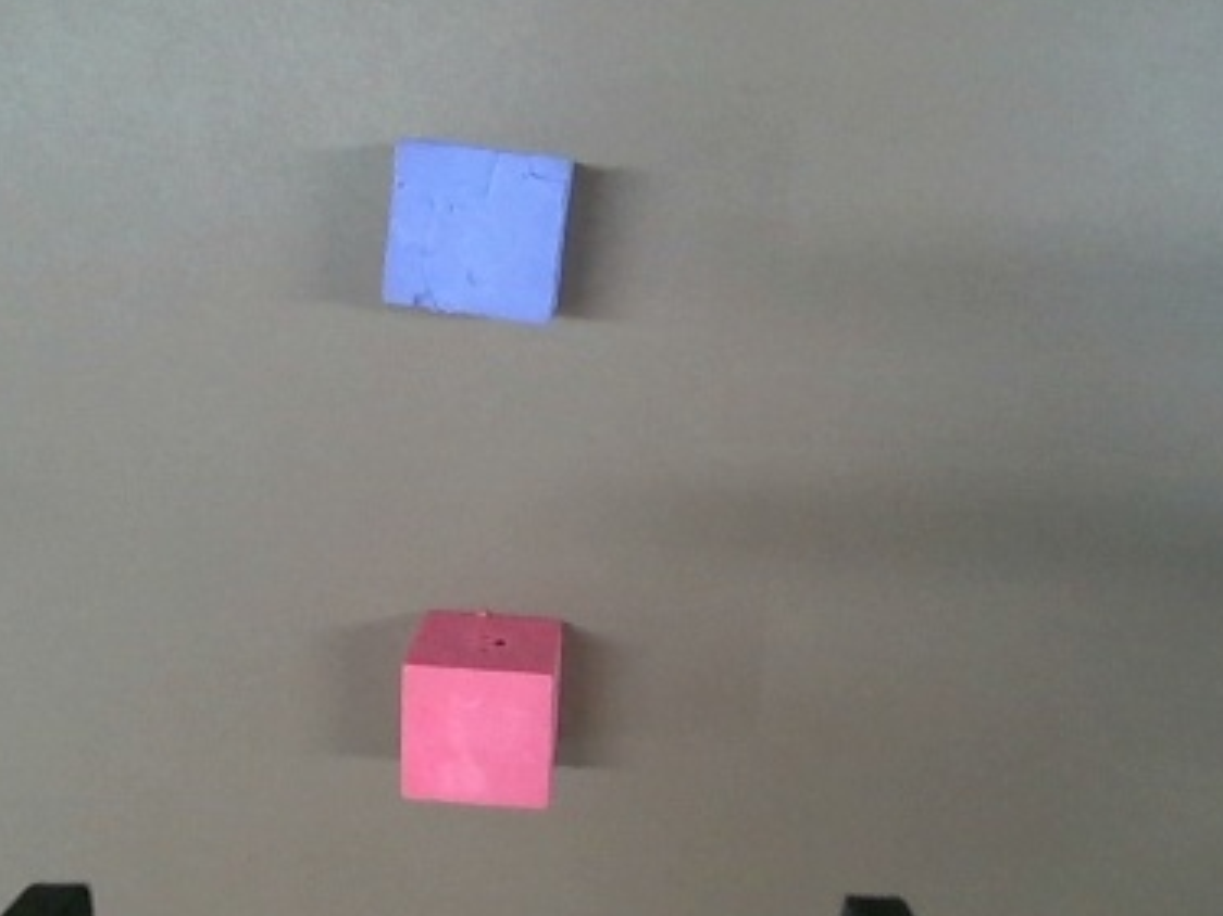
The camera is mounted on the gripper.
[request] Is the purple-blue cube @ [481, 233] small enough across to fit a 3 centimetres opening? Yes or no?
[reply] no
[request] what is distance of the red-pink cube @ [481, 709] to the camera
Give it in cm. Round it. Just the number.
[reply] 50
